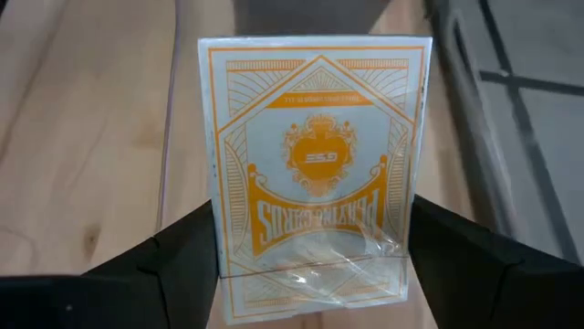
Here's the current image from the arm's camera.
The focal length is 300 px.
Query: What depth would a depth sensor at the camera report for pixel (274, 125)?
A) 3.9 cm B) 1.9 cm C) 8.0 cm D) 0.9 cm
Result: C
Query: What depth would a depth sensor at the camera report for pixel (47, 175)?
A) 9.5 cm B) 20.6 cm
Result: B
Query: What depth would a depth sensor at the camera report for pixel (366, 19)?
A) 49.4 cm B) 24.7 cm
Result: B
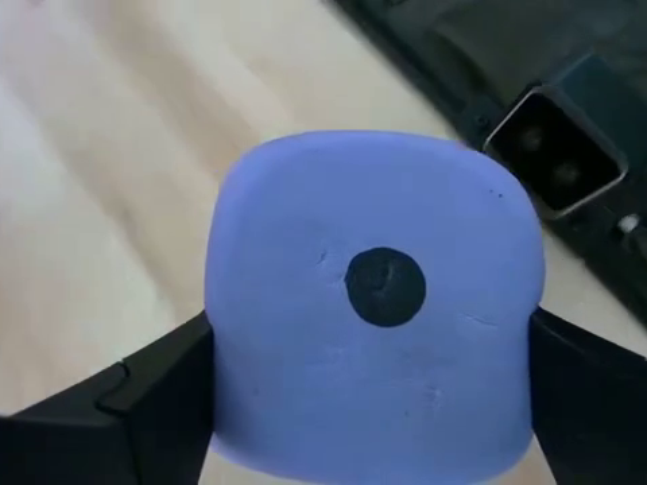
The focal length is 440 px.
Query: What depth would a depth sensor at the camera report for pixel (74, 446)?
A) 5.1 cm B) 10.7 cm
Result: A
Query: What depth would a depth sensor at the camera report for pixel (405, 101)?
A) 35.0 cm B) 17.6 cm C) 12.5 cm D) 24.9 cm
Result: B
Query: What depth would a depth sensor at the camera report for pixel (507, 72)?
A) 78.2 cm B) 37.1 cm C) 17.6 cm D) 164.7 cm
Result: C
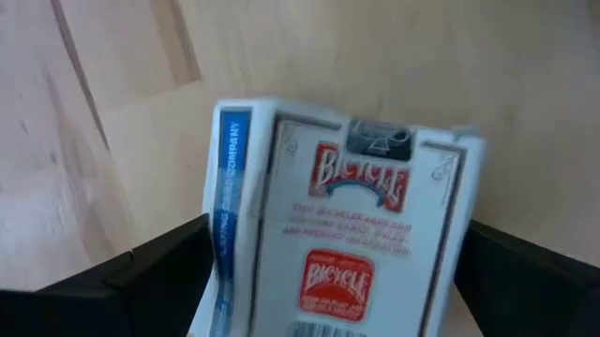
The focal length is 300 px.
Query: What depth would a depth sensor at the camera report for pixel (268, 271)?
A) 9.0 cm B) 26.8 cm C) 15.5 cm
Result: A
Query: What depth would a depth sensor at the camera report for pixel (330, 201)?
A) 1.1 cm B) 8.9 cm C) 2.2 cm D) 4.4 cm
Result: B
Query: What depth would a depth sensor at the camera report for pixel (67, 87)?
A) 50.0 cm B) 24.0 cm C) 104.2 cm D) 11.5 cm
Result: D
